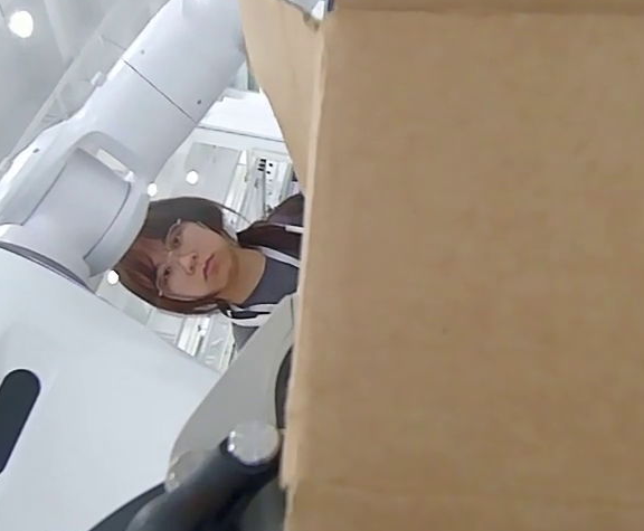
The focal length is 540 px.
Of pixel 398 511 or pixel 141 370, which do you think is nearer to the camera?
pixel 398 511

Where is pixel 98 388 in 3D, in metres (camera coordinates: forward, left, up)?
(0.369, 0.158, -0.086)

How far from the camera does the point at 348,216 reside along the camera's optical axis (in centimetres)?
7.3

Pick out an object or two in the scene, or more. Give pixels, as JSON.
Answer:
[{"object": "carton", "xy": [589, 285]}]

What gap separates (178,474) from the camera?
3.18 inches

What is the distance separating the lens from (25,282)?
38.9cm

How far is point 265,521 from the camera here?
3.01 inches

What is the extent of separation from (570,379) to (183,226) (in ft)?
3.05

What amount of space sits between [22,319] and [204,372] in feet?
0.46

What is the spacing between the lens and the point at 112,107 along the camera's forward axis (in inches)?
20.00

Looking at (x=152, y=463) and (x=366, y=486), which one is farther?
(x=152, y=463)

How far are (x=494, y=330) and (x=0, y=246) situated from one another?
18.00 inches

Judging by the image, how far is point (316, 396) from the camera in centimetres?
6.0

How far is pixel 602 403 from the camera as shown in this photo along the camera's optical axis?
59 millimetres

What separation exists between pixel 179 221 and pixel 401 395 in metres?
0.93

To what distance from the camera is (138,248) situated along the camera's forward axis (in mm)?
923

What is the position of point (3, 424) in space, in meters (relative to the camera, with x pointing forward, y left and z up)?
(0.327, 0.201, -0.099)
